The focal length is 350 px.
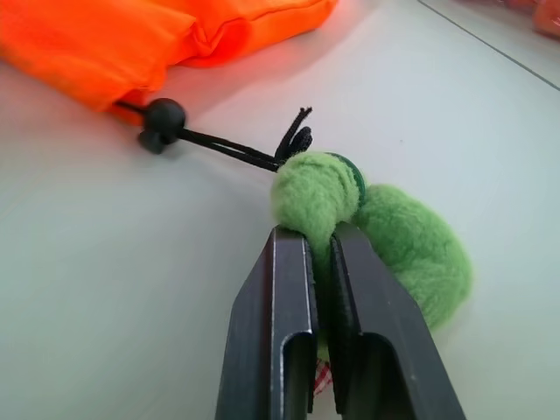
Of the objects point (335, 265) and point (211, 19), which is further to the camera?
point (211, 19)

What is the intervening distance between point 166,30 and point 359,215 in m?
0.101

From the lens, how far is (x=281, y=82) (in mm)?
158

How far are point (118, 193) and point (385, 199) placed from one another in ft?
0.276

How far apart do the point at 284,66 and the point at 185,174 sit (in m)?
0.083

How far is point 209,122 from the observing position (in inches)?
5.26

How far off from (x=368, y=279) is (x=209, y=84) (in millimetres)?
116

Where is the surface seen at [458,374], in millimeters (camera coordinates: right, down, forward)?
(48, 44, 90)

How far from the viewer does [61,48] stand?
0.127 m

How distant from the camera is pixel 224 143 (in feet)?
0.398

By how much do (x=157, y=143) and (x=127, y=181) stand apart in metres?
0.017

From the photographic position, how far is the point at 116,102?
0.127 meters

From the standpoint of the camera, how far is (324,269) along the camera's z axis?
7.8 cm

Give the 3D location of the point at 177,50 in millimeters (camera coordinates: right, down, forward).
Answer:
(-40, -64, 138)

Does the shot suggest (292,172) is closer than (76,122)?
Yes

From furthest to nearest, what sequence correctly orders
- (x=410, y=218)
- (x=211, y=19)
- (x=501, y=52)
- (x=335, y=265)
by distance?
(x=501, y=52) > (x=211, y=19) > (x=410, y=218) > (x=335, y=265)

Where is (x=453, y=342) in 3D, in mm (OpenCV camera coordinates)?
(48, 37, 93)

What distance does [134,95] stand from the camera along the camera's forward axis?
130 millimetres

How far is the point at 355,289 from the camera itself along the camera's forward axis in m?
0.064

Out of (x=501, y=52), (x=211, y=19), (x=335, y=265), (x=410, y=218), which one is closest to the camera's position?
(x=335, y=265)

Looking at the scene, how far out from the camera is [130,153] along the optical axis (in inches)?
4.71

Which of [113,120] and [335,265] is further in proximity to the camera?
[113,120]

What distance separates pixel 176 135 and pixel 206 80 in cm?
4.1
